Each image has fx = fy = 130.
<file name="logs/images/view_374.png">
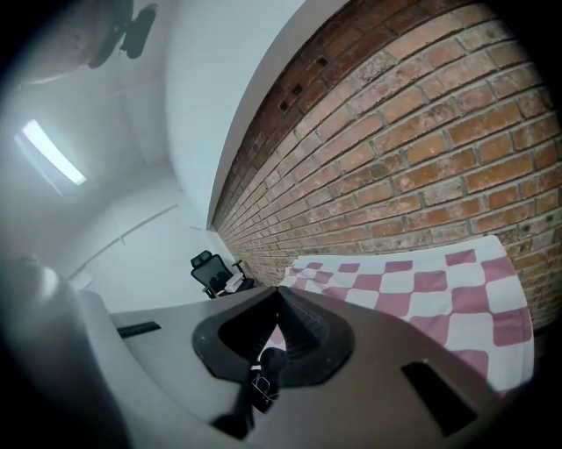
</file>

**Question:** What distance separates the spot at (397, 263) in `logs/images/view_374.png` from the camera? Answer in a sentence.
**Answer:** The camera's distance to the spot at (397, 263) in `logs/images/view_374.png` comes out to 32.1 centimeters.

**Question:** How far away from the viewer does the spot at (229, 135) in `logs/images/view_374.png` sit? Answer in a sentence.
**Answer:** From where the picture was taken, the spot at (229, 135) in `logs/images/view_374.png` is about 46.1 centimeters away.

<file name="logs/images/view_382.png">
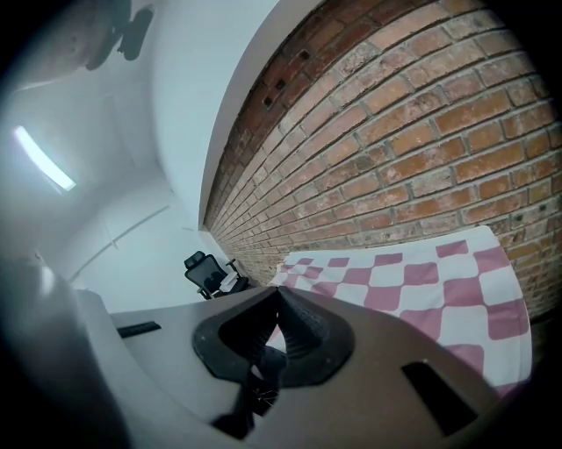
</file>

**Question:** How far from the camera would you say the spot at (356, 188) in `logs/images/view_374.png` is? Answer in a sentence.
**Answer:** Looking through the camera, the spot at (356, 188) in `logs/images/view_374.png` is about 37.3 centimeters away.

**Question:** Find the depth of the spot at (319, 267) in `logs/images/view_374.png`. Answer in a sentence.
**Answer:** The spot at (319, 267) in `logs/images/view_374.png` has a depth from the camera of 57.4 centimeters.

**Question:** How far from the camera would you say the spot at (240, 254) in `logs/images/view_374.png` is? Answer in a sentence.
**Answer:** Along the camera's viewing axis, the spot at (240, 254) in `logs/images/view_374.png` is 180.1 centimeters out.

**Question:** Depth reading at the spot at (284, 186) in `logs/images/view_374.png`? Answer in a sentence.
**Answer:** From where the picture was taken, the spot at (284, 186) in `logs/images/view_374.png` is about 57.8 centimeters away.

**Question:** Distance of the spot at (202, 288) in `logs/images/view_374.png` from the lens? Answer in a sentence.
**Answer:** Looking through the camera, the spot at (202, 288) in `logs/images/view_374.png` is about 198.1 centimeters away.

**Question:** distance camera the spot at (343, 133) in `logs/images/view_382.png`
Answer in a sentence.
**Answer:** Relative to the camera, the spot at (343, 133) in `logs/images/view_382.png` sits at a depth of 29.8 centimeters.

